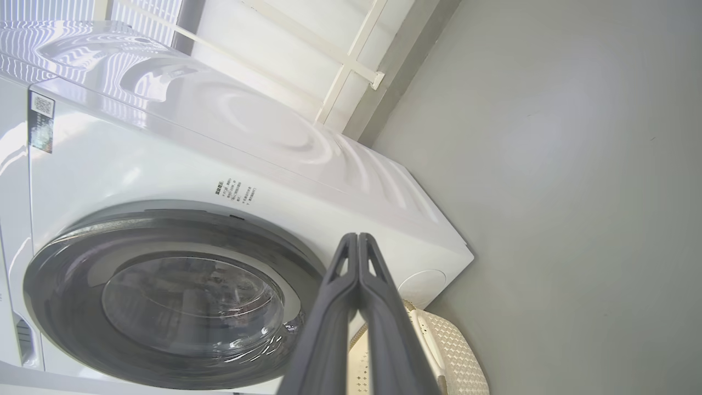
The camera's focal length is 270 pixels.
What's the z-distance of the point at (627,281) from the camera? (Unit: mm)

315 mm

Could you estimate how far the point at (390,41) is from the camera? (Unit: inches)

40.9 in

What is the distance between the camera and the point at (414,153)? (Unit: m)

0.833 m

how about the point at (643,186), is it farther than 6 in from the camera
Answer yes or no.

Yes

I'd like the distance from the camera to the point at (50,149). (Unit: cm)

27.8 cm

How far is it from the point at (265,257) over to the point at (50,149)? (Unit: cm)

26.6 cm

